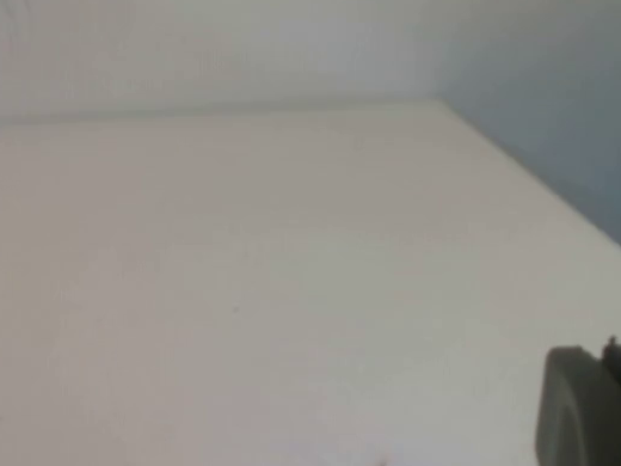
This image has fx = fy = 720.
* **the spot at pixel [474, 104] camera range:** 81.3cm
* **the spot at pixel [483, 336] camera depth:** 40.6cm
* **the spot at pixel [532, 453] depth estimate:** 32.7cm
* **distance between the spot at pixel [474, 104] and the spot at pixel [274, 183]:** 32.0cm
* **farther from camera (the spot at pixel [215, 69] vs the spot at pixel [211, 172]):** The spot at pixel [215, 69]
* **the spot at pixel [309, 16] camera depth:** 72.8cm
* **camera depth of the spot at pixel [274, 183]:** 59.8cm
